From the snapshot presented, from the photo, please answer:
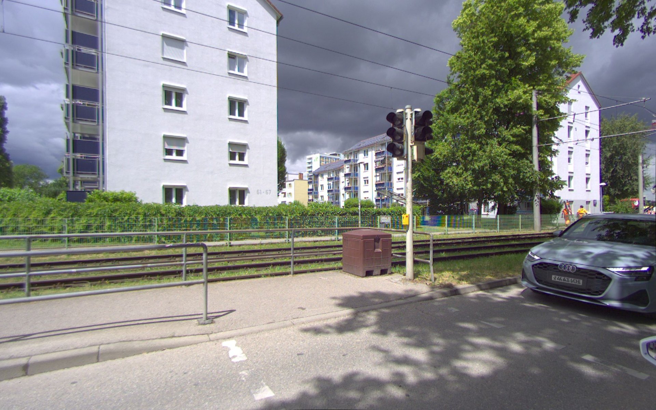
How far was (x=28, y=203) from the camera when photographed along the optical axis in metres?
13.1

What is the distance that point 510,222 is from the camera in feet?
89.2

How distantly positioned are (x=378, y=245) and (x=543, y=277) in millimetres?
2903

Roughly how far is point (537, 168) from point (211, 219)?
977 inches

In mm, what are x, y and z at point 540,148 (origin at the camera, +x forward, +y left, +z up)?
(24986, -15622, 4226)

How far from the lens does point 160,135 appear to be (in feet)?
62.5

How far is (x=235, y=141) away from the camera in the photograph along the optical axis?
2156cm

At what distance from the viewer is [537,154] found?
24.3m

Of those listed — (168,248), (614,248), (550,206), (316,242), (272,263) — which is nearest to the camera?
(614,248)

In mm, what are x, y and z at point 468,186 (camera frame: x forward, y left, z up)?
(23988, -9830, 1428)

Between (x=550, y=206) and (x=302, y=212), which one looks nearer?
(x=302, y=212)

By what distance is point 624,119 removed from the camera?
62.0 m

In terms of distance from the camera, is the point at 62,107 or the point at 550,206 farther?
the point at 550,206

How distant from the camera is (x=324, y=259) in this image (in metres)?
10.1

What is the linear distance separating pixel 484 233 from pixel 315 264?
1360 cm

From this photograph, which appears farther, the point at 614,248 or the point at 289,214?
the point at 289,214

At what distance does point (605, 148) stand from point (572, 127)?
3394 centimetres

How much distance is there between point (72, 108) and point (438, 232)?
2067 cm

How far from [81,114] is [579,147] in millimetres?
48722

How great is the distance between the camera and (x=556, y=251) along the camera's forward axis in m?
5.60

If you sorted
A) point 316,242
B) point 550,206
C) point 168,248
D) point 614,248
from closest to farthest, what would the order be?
point 614,248 → point 168,248 → point 316,242 → point 550,206

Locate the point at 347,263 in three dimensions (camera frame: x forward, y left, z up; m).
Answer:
(6.88, -0.34, -1.10)

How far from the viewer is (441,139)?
27.1 meters
